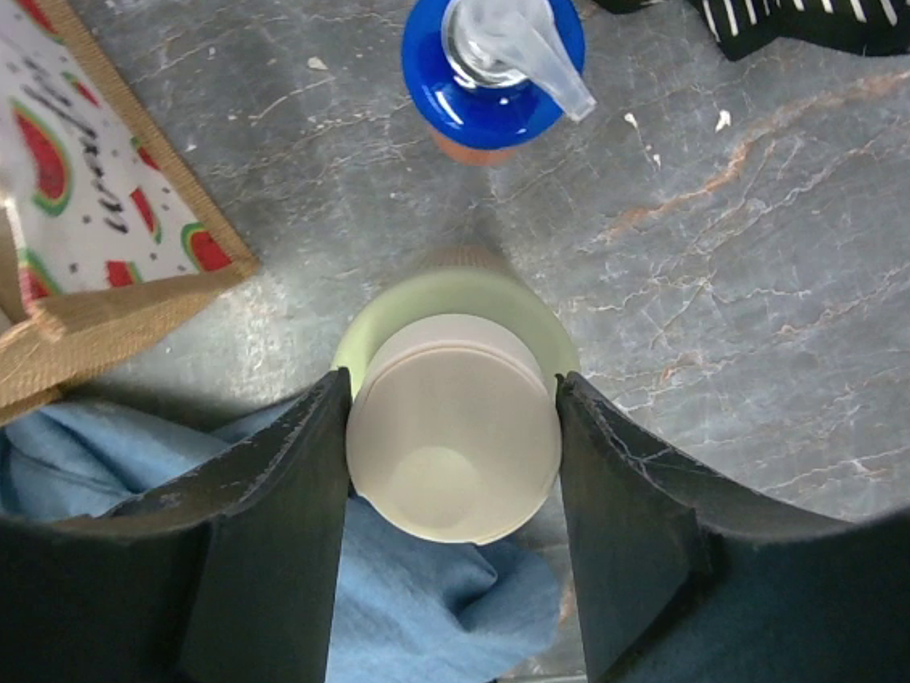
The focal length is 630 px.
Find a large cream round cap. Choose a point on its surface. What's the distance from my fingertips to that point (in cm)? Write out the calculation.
Where the fingertips would meet: pixel (456, 393), depth ≈ 14.9 cm
Large cream round cap: pixel (455, 429), depth ≈ 12.6 cm
Ahead = object depth - fingertip depth = 12.6 - 14.9 = -2.3 cm
Right of the fingertips ≈ 0.0 cm
Down from the fingertips ≈ 0.4 cm
Straight-line distance = √(ahead² + right² + down²) = √((-2.3)² + 0.0² + 0.4²) = 2.3 cm
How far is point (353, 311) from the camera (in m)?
0.34
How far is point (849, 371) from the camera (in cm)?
34.7
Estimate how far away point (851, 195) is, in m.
0.33
